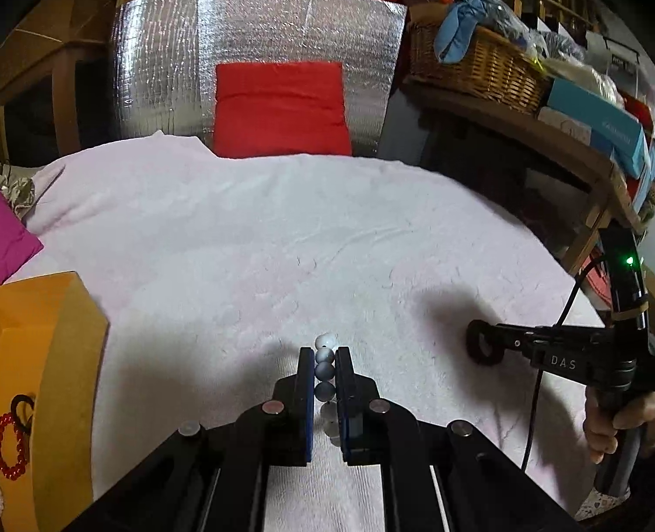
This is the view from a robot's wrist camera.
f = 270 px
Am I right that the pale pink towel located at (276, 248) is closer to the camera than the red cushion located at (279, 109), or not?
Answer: Yes.
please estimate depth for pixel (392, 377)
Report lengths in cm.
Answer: About 18.4 cm.
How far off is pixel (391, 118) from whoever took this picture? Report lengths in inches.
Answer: About 36.8 in.
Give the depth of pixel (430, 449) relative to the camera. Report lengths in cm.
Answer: About 6.0 cm.
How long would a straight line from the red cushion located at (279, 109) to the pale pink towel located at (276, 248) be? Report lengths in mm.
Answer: About 585 mm.
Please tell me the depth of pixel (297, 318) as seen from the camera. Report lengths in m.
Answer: About 0.219 m.
